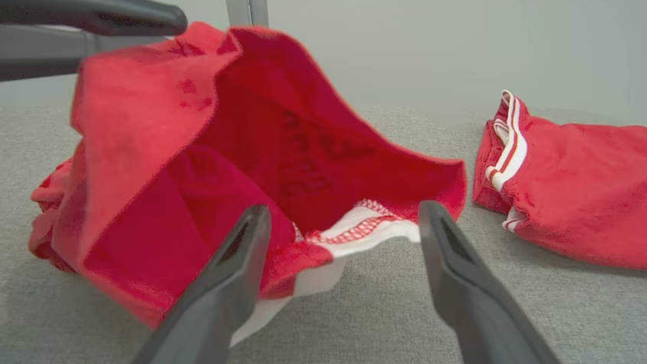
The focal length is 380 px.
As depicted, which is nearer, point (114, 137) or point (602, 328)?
point (114, 137)

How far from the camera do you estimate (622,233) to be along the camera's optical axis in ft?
0.77

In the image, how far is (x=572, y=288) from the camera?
226 mm

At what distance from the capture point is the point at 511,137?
302 mm

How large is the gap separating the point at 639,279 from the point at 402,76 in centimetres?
57.5

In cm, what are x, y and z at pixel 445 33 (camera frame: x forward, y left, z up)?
(68.7, -22.5, 27.3)

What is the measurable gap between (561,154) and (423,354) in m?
0.20

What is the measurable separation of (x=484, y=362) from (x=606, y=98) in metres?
0.91

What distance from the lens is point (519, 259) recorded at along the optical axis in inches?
9.61

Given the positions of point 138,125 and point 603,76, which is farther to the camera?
point 603,76

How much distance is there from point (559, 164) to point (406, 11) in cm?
48.4

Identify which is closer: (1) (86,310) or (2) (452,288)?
(2) (452,288)

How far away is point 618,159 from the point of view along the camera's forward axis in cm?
28.9

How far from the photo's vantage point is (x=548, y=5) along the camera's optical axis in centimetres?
65.5

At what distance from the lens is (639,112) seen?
2.535 feet

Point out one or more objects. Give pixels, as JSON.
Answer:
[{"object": "garment", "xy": [185, 162]}]

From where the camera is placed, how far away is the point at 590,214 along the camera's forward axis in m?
0.23

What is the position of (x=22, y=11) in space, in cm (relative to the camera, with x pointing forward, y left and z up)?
(9.7, 7.9, 4.5)
